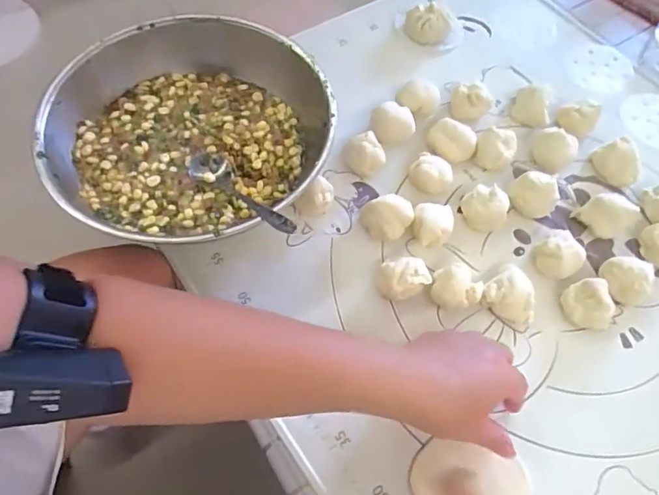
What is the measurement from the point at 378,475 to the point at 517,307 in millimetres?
187

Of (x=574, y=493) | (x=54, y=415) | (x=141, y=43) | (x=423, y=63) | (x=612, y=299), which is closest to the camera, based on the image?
(x=54, y=415)

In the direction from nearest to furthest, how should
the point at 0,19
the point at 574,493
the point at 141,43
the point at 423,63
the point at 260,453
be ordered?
the point at 574,493, the point at 141,43, the point at 423,63, the point at 260,453, the point at 0,19

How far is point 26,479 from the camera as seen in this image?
15.24 inches

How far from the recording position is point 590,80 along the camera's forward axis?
1.934 feet

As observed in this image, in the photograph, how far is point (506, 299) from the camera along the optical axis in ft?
1.43

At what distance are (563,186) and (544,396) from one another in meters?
0.23

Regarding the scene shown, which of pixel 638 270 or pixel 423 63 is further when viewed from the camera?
pixel 423 63

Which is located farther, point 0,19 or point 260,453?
point 0,19

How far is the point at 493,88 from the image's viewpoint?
598mm

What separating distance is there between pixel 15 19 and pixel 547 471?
4.831 feet

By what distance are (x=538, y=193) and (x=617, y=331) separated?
5.81 inches

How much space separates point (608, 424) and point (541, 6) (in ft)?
1.75

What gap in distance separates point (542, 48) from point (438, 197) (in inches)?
10.69

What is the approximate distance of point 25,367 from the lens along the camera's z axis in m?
0.23

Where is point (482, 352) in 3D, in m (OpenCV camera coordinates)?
(0.110, 0.075, 0.352)

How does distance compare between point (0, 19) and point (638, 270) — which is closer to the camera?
point (638, 270)

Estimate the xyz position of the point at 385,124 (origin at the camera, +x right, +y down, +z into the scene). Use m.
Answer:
(0.061, -0.132, 0.528)

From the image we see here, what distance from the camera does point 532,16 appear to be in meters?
0.64

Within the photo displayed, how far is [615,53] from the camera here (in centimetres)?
60.7

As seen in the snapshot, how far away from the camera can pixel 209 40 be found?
20.40 inches

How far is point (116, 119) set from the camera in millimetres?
495

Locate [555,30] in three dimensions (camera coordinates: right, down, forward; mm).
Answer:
(290, -279, 628)
